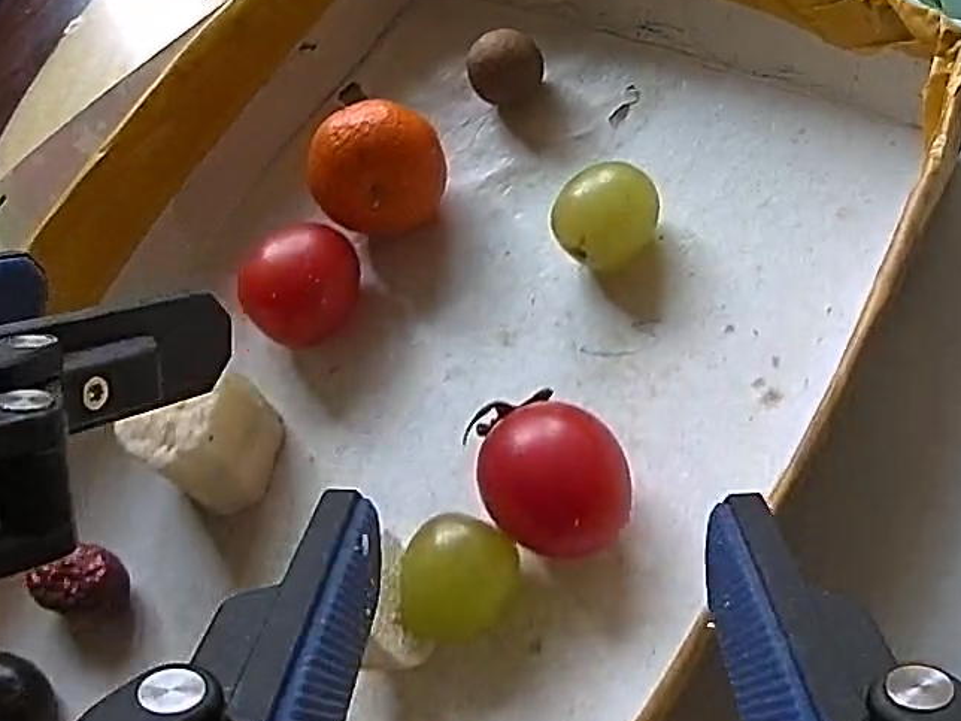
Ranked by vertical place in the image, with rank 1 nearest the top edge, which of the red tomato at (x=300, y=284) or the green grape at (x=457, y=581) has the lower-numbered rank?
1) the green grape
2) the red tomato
2) the red tomato
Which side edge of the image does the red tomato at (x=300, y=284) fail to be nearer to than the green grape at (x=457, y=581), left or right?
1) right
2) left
1) right
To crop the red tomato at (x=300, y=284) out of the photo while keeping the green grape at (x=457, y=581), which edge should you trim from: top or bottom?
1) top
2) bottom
1) top
